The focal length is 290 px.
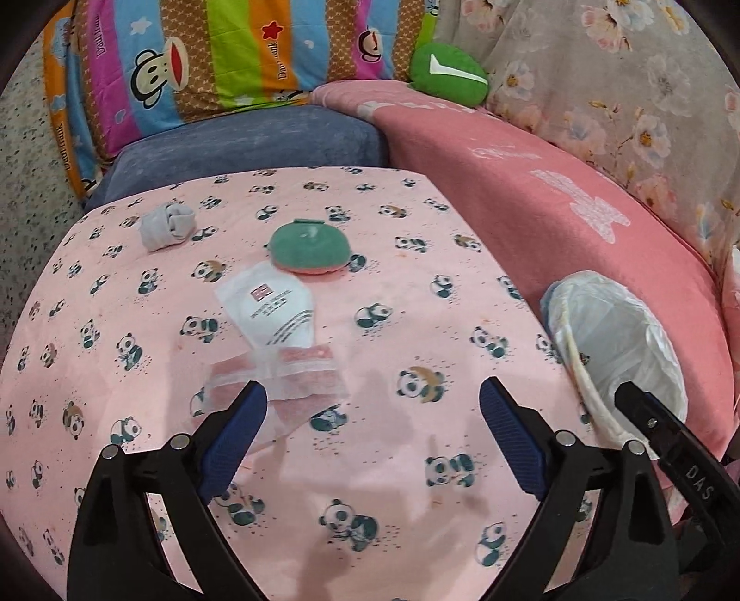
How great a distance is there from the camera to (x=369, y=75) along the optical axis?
86.0cm

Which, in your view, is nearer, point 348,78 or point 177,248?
point 177,248

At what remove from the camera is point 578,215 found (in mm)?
364

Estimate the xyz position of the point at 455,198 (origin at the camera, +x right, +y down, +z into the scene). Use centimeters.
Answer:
(17.3, -20.8, 53.7)

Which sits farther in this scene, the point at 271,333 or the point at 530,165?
the point at 530,165

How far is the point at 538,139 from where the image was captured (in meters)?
0.782

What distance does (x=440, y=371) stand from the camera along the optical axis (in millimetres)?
208

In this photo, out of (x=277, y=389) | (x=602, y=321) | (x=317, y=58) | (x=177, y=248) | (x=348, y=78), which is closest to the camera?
(x=277, y=389)

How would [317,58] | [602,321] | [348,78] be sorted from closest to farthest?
1. [602,321]
2. [317,58]
3. [348,78]

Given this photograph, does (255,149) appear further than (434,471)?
Yes

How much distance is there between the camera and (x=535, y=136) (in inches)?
31.43

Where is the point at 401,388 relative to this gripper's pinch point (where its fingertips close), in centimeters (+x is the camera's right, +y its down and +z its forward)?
(2.2, 2.8, 6.5)

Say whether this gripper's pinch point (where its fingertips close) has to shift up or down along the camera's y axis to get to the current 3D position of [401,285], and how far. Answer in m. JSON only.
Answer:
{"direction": "up", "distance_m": 0.049}

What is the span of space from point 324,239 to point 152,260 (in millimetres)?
202

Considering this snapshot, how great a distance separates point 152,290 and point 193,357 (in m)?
0.100

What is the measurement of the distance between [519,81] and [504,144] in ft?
1.801

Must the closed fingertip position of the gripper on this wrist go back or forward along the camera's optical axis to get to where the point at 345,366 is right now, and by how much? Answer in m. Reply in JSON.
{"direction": "forward", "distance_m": 0.072}

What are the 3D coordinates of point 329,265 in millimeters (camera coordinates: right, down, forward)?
(-36, -30, 242)

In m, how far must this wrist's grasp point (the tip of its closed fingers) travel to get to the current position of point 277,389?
0.075

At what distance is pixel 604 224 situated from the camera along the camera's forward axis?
0.377m

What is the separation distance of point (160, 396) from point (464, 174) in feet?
1.867

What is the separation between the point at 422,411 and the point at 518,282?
14.96 inches

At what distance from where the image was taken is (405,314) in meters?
0.241

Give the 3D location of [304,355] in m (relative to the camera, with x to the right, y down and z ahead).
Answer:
(-0.045, 0.037, 0.185)

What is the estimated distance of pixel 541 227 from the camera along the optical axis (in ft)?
1.301

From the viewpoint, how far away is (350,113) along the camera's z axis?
720 mm

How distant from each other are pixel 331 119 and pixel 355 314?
0.684 meters
